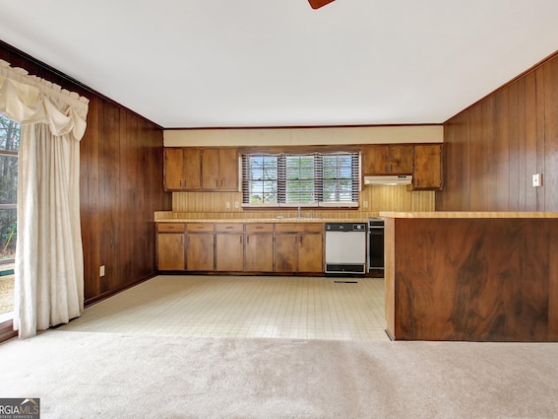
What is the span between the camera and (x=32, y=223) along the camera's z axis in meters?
2.37

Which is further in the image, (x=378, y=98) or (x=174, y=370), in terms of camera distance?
(x=378, y=98)

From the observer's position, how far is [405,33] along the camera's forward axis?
203cm

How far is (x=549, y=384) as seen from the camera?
1.57 metres

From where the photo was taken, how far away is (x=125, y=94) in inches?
131

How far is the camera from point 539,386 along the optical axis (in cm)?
155

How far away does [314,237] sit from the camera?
14.2 feet

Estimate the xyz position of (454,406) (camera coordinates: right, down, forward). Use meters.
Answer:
(0.96, 1.07, 1.42)

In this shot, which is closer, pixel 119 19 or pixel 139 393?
pixel 139 393

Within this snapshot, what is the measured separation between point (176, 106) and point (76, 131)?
4.25 ft

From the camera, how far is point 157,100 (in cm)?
350

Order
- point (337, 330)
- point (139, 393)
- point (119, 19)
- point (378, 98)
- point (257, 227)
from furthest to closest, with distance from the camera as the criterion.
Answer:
point (257, 227), point (378, 98), point (337, 330), point (119, 19), point (139, 393)

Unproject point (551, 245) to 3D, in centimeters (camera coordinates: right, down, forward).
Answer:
(215, 29, 202)

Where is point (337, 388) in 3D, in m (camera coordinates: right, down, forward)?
(0.35, 1.06, 1.59)

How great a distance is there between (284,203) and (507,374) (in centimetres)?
365

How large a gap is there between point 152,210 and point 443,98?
4.52 m

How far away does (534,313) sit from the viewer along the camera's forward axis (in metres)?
2.04

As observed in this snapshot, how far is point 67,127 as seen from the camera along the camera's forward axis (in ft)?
8.78

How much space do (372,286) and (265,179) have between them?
99.0 inches

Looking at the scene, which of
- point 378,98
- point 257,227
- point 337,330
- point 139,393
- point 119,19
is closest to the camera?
point 139,393

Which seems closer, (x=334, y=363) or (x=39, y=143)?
(x=334, y=363)

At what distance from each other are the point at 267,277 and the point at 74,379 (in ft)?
9.20

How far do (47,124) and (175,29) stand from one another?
151 centimetres
